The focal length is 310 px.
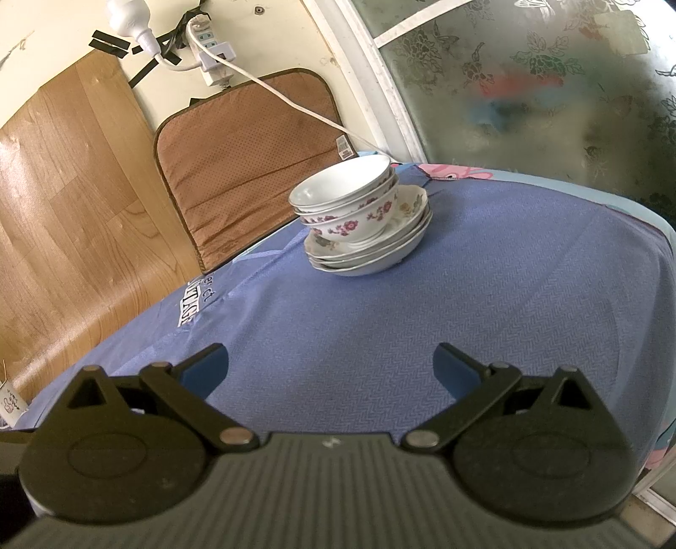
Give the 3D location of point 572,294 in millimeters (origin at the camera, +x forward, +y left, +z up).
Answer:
(131, -128, -13)

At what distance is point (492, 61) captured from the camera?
0.335 meters

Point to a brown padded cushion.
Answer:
[249, 161]

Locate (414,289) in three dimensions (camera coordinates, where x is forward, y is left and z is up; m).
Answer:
(0.202, -0.056, -0.012)

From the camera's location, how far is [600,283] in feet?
0.404

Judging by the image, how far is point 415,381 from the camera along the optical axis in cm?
13.8

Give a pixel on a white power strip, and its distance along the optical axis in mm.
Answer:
[211, 55], 418 mm

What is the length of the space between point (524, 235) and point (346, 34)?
1.916ft

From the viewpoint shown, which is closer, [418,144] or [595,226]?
[595,226]

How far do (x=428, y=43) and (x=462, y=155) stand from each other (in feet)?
0.723

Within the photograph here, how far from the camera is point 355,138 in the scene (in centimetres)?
62.9

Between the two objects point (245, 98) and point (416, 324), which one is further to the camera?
point (245, 98)

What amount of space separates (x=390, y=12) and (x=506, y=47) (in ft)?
0.783

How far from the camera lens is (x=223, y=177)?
1.786 ft

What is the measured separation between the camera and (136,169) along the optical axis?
19.46 inches

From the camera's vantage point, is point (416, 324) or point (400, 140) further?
point (400, 140)

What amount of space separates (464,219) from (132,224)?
567mm

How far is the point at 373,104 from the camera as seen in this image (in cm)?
59.2

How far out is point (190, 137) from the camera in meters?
0.504
